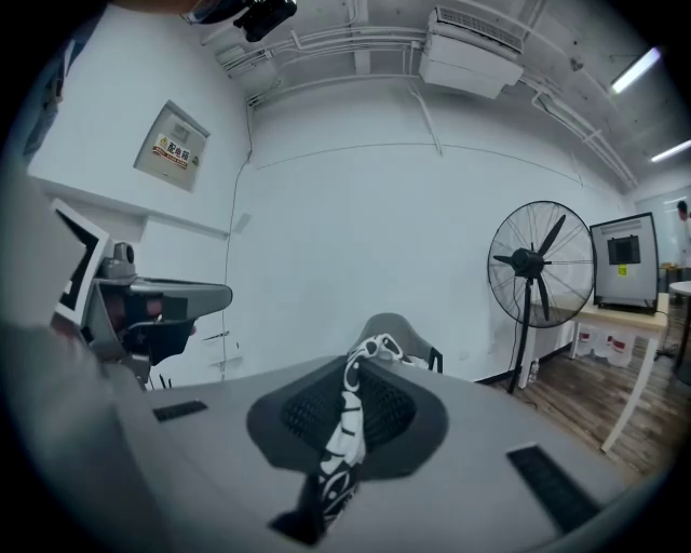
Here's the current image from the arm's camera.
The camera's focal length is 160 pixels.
<question>How far apart are the point at <350, 159> and the point at <389, 136> in real space, point to point in millimetres? Tell me briefly.</question>
<answer>About 424 mm, straight-line.</answer>
<question>What's the camera's distance to the point at <245, 192> in millimetres? Tell me briefly.</question>
<answer>That's 1200 mm.</answer>
<question>How far does the camera sit from the point at <232, 201> in millimetres? Tell me briefly.</question>
<answer>The depth is 1151 mm.</answer>
<question>Length of the straight line joining the point at <268, 211> and the point at <266, 217> in millimetres? Tell me briefly.</question>
<answer>About 58 mm, straight-line.</answer>
<question>depth of the point at <389, 136>
I need it in millimetres. Tell me briefly.</question>
<answer>Roughly 1153 mm from the viewpoint.</answer>
<question>distance from the point at <232, 201> to the point at <333, 348> in millimetres? Tell me briefly.</question>
<answer>That's roughly 1468 mm.</answer>
